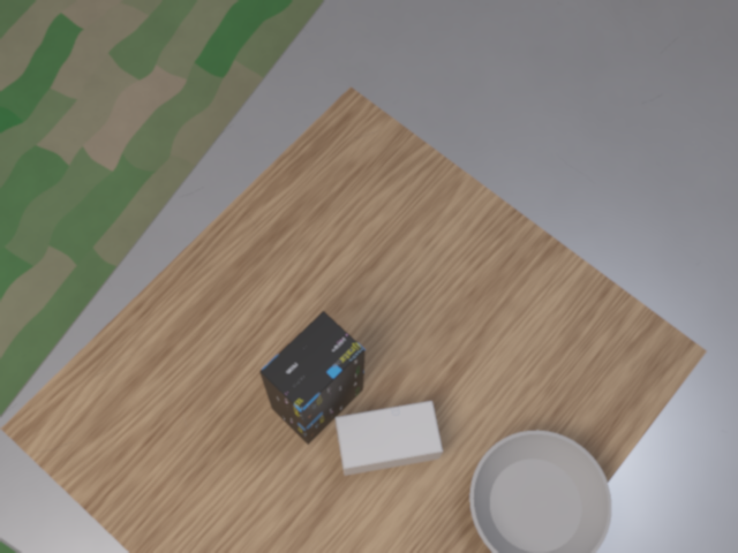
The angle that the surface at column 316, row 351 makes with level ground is 0 deg.
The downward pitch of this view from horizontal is 68 deg.
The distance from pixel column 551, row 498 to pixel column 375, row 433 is 5 in.
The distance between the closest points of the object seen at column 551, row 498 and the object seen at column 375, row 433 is 1 in.
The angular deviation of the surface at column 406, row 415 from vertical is 90 deg.
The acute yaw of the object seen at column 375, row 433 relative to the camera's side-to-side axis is 10 deg.
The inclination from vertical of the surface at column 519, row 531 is 90 deg.
